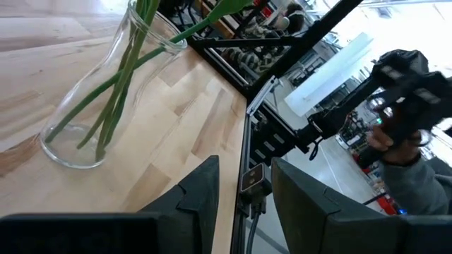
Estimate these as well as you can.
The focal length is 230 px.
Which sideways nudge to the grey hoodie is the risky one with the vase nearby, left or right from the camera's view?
left
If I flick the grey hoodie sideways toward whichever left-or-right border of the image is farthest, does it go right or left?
left
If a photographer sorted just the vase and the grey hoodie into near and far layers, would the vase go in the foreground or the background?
the foreground
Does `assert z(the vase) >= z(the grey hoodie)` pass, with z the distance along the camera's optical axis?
no
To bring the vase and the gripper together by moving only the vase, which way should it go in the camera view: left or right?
right
